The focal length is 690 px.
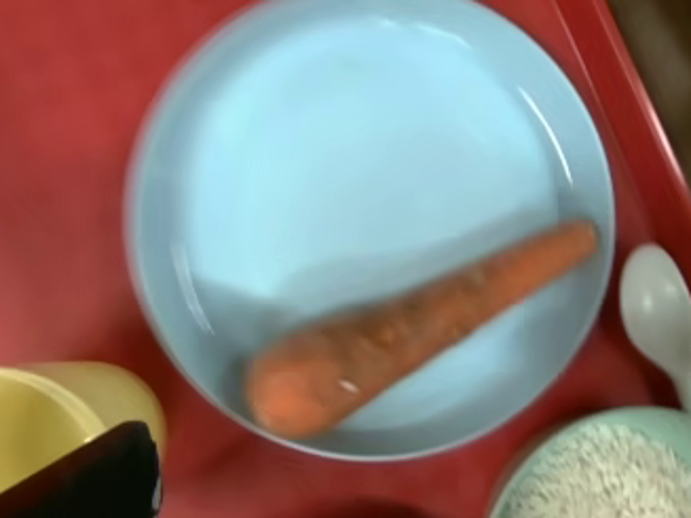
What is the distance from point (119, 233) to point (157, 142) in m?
0.041

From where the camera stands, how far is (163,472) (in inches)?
11.20

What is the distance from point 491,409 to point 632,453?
0.207 ft

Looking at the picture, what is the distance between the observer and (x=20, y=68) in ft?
0.935

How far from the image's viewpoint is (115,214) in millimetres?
285

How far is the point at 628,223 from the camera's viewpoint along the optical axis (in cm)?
28.4

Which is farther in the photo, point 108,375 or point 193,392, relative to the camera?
point 193,392

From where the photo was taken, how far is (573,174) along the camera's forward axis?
272 mm

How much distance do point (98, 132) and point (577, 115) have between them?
0.191 meters

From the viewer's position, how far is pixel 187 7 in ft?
0.936

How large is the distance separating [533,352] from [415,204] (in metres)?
0.078

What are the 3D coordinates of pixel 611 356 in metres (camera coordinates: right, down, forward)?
(0.115, 0.042, 0.284)

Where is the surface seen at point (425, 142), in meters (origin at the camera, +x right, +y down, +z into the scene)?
(0.034, -0.049, 0.283)

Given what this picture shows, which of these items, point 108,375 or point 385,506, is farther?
point 385,506

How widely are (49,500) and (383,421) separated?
0.212 metres

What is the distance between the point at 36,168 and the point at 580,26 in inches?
8.99

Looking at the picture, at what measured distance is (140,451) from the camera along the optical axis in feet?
0.321

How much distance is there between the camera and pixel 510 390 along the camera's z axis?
10.77 inches

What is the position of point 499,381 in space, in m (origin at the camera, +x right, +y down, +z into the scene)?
(0.064, 0.050, 0.278)

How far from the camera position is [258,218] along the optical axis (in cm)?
28.3

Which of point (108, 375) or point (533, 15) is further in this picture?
point (533, 15)
